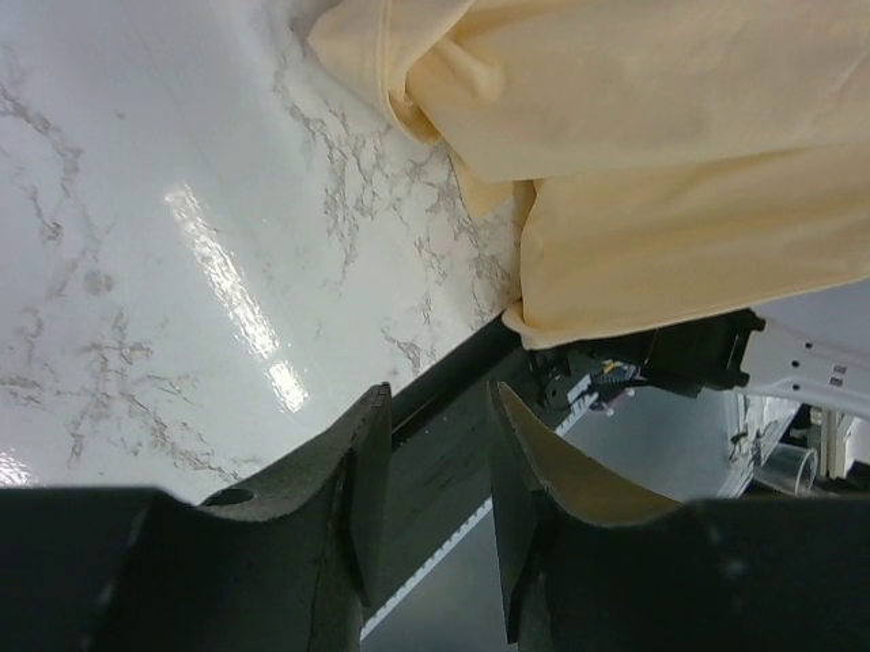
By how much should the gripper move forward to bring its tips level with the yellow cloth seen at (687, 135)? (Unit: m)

0.195 m

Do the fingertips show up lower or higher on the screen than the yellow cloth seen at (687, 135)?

lower

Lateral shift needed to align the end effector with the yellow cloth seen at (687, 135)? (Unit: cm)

14.1 cm right

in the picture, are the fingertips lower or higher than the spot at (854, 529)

higher

